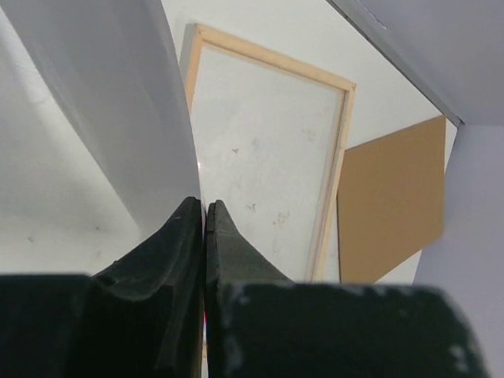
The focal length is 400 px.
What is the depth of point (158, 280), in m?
0.075
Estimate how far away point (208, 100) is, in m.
0.531
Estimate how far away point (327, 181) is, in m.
0.703
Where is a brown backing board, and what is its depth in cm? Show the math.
Pixel: (390, 192)
Edge pixels: (389, 270), (392, 133)
Span in the image = √((392 - 389)² + (270 - 133)²) = 137 px
Real span ≈ 30.0 cm
Depth = focal length · real span / span in the image = 400 · 30.0 / 137 = 87.6 cm
